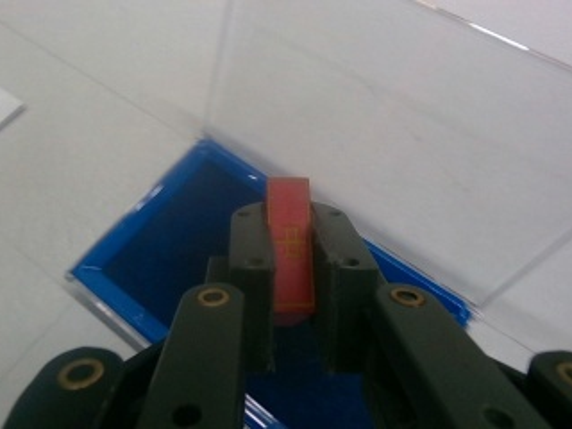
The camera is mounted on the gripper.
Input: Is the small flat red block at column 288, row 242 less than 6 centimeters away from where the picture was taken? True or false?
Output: False
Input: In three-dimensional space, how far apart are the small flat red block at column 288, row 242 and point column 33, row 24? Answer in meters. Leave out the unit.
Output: 0.235
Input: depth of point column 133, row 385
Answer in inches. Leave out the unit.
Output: 2.3
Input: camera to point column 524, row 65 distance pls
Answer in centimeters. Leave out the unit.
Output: 23.5
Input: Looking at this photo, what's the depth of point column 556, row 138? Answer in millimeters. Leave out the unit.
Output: 213
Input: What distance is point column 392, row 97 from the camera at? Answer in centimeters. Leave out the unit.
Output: 21.6
